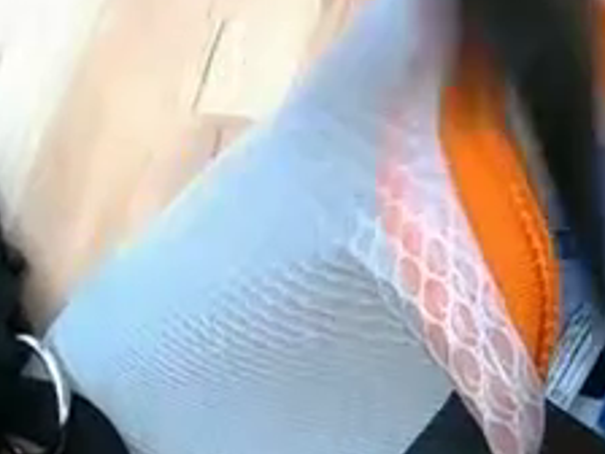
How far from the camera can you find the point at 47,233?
0.315 m

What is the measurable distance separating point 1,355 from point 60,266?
0.126ft

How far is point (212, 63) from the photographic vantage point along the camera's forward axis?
32.0cm

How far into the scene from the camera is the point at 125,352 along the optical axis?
0.248 meters

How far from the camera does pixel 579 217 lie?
0.396ft

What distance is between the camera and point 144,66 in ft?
1.083

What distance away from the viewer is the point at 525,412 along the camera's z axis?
0.090m

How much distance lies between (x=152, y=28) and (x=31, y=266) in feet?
0.318

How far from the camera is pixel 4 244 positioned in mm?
310

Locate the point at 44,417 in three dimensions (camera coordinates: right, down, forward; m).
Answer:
(-0.074, 0.056, 0.264)

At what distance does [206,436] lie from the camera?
0.233 metres

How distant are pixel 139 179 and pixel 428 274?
21.9 centimetres

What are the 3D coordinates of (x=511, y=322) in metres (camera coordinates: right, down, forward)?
(0.024, 0.011, 0.099)

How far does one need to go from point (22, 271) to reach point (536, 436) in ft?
0.827

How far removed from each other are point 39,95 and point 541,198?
0.261m

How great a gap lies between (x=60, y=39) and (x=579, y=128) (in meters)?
0.273

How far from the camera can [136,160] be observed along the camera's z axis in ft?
1.031

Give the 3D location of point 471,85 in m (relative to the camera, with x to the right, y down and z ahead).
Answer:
(0.023, -0.019, 0.118)
